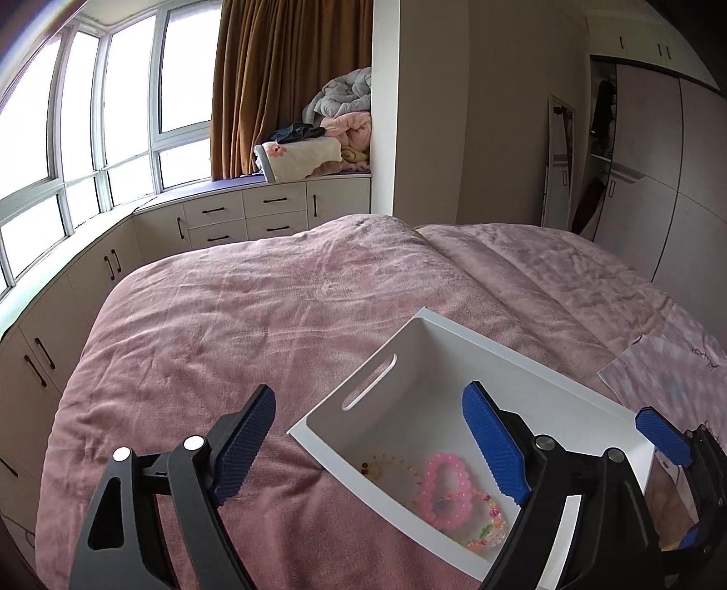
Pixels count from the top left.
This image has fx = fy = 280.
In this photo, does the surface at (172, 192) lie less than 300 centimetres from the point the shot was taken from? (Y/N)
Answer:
Y
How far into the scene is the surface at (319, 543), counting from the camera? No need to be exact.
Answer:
Looks like 19 centimetres.
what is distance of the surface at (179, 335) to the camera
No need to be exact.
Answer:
It's 39 centimetres away.
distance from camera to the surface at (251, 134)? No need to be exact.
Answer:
Estimated at 142 centimetres.
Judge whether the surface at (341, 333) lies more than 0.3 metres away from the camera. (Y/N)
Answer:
Y
